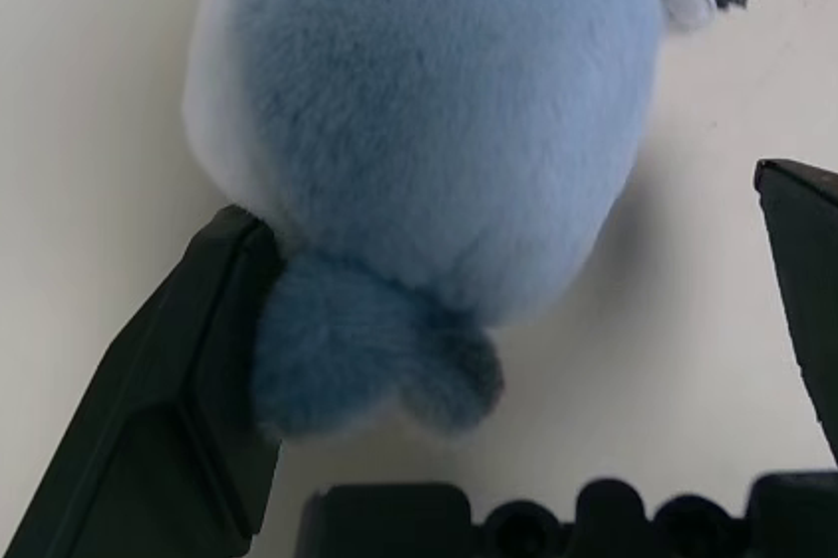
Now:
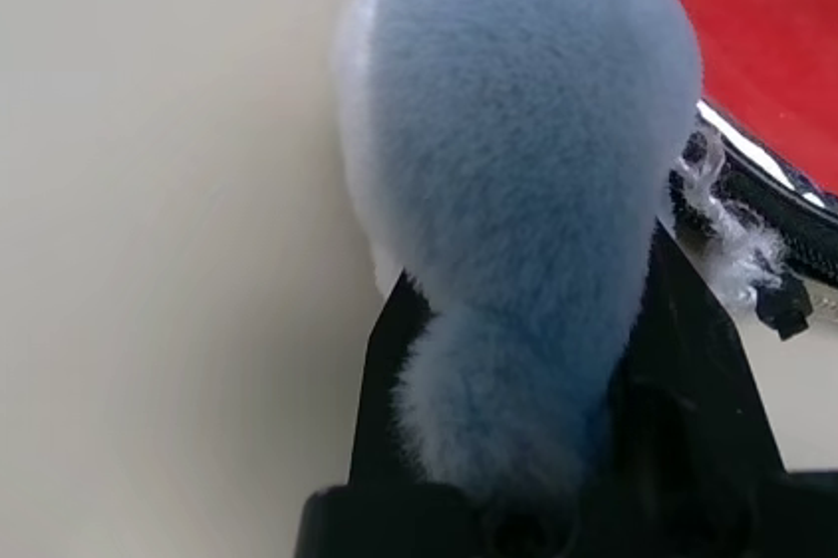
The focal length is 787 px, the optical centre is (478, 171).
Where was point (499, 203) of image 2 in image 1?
moved
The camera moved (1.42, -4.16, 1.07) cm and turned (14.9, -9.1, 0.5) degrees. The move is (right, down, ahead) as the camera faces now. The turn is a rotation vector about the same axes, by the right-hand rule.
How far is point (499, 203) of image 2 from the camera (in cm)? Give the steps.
Match in image 1: it moved, so can't triangulate
Depth by eye ≈ 7.7 cm
